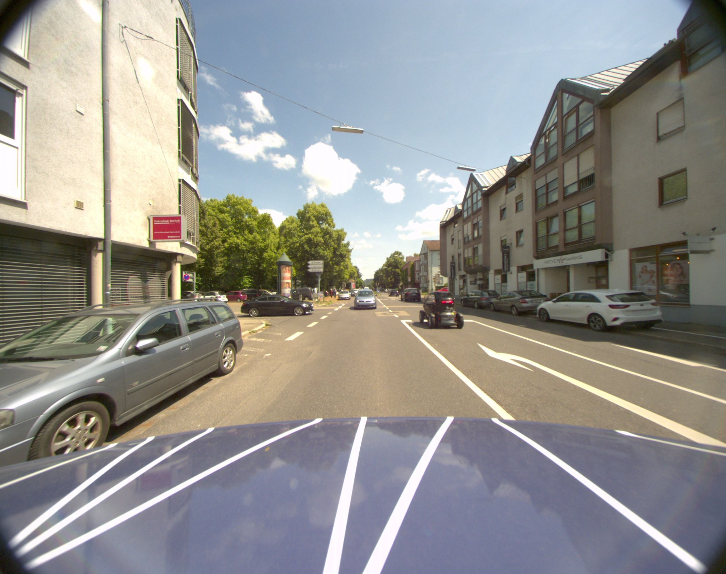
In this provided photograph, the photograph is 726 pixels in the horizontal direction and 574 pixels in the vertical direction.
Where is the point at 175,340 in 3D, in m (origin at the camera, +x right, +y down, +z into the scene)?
(-2.76, 0.74, 3.73)

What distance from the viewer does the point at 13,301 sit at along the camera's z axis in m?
5.08

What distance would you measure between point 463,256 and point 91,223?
3153cm

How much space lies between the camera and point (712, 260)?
9249 mm

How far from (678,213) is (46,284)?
804 inches

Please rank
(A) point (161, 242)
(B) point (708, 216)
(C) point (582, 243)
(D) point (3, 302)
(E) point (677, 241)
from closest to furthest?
(D) point (3, 302)
(A) point (161, 242)
(B) point (708, 216)
(E) point (677, 241)
(C) point (582, 243)

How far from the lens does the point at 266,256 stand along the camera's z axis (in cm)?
4087

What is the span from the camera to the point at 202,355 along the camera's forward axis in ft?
13.6

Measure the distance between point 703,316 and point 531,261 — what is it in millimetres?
9992

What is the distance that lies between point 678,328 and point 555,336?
19.2ft

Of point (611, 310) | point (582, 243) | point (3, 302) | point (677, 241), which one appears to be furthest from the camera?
point (582, 243)

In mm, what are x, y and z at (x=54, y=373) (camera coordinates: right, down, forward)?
(-3225, 872, 2653)

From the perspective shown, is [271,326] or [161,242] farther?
[271,326]

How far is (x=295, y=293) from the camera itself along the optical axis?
3324 centimetres

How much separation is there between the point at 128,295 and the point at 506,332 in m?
12.8

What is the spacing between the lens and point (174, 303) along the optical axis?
344 inches

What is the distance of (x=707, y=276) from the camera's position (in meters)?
9.36

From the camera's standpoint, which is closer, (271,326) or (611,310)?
(611,310)

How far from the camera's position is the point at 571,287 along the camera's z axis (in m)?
15.4

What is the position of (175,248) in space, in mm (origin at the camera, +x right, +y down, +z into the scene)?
(-6413, -1392, 8655)

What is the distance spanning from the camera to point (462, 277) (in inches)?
1256

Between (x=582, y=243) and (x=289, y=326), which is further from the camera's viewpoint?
(x=582, y=243)

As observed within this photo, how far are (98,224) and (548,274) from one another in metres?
22.2
